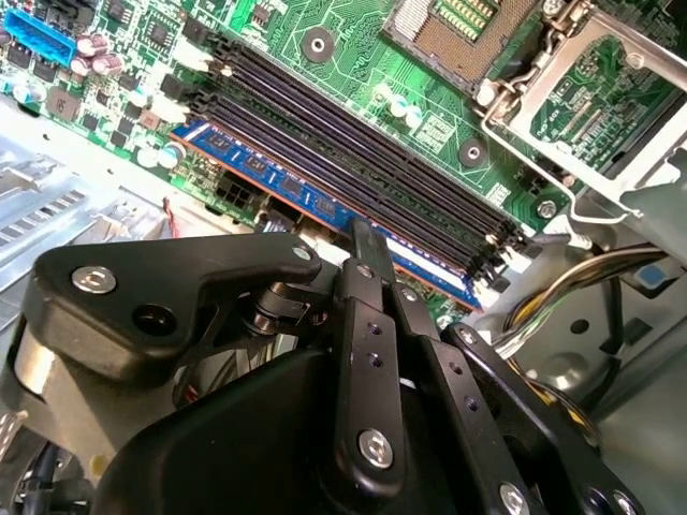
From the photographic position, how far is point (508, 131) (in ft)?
0.556

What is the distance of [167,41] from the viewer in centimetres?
15.7

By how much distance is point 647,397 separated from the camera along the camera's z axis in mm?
227

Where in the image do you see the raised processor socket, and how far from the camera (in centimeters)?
(580, 97), 16.6 centimeters

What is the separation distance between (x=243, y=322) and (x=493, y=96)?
5.09 inches

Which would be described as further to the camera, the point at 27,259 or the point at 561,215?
the point at 561,215

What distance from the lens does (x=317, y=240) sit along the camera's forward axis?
0.574 ft

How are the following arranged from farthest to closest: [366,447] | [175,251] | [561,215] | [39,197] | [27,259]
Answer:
[561,215] > [39,197] > [27,259] > [175,251] > [366,447]

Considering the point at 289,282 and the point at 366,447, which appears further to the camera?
the point at 289,282

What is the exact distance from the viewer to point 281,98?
0.161 m

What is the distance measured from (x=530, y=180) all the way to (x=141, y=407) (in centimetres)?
17.2

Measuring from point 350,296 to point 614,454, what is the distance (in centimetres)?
21.8

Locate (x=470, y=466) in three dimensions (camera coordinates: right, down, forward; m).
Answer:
(0.021, 0.034, 0.069)

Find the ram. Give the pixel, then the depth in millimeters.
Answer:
[323,205], 166 millimeters

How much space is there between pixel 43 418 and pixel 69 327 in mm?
19

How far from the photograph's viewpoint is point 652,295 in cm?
21.9

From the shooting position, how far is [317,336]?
0.360ft

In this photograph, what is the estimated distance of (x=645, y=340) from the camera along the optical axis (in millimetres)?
233

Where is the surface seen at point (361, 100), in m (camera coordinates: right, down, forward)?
(0.007, -0.062, 0.167)
